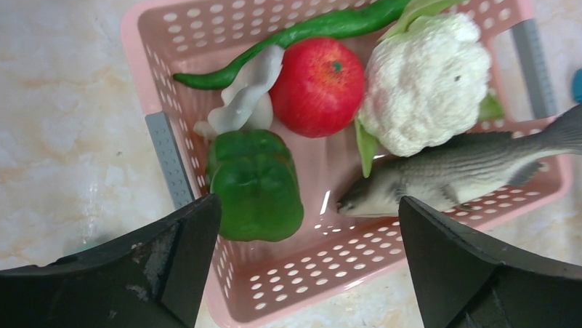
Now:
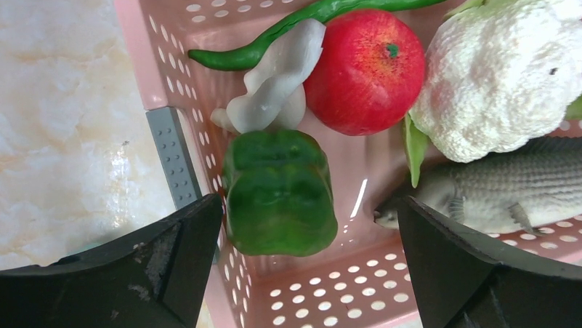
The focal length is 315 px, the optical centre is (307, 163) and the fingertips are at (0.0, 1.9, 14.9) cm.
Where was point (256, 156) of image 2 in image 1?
[233, 149]
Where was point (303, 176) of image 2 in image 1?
[271, 162]
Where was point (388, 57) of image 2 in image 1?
[334, 71]
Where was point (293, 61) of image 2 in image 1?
[259, 76]
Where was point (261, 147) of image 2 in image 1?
[237, 141]
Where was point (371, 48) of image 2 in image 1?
[320, 65]
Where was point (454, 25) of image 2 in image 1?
[384, 47]
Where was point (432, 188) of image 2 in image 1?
[382, 178]
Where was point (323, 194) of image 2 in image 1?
[289, 179]
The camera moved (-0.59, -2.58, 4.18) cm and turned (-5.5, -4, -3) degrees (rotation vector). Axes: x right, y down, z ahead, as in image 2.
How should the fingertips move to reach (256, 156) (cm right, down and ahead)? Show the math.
Match in image 1: (233, 149)
Lens distortion: small
Corrected for the turn = (233, 149) rotated by (5.5, 4, 3) degrees = (257, 116)
Shift in y = 116 - 156 = -40 px
Pixels from centre = 116 - 163 = -47 px
Depth = (focal length * move down - pixels from centre * move ahead) / shift = (315 * (-2.58) - (-47) * 4.18) / (-40) = (-812.7 - (-196.46)) / (-40) = -616.24 / (-40) = 15.4 cm
Right of the camera = (x - centre x) * depth / focal length = (256 - 307) * 15.4 / 315 = -2.5 cm
Down from the camera = (y - centre y) * depth / focal length = (156 - 163) * 15.4 / 315 = -0.3 cm
Offset = (right, down, depth) - fingertips = (-2.5, -0.3, 15.4) - (0.0, 1.9, 14.9) = (-2.5, -2.2, 0.5) cm
Between the fingers? no
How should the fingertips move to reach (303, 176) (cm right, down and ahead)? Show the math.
Match in image 1: (271, 162)
Lens distortion: small
Corrected for the turn = (271, 162) rotated by (5.5, 4, 3) degrees = (294, 130)
Shift in y = 130 - 176 = -46 px
Pixels from centre = 130 - 163 = -33 px
Depth = (focal length * move down - pixels from centre * move ahead) / shift = (315 * (-2.58) - (-33) * 4.18) / (-46) = (-812.7 - (-137.94)) / (-46) = -674.76 / (-46) = 14.7 cm
Right of the camera = (x - centre x) * depth / focal length = (303 - 307) * 14.7 / 315 = -0.2 cm
Down from the camera = (y - centre y) * depth / focal length = (176 - 163) * 14.7 / 315 = 0.6 cm
Offset = (right, down, depth) - fingertips = (-0.2, 0.6, 14.7) - (0.0, 1.9, 14.9) = (-0.2, -1.3, -0.2) cm
Between the fingers? maybe
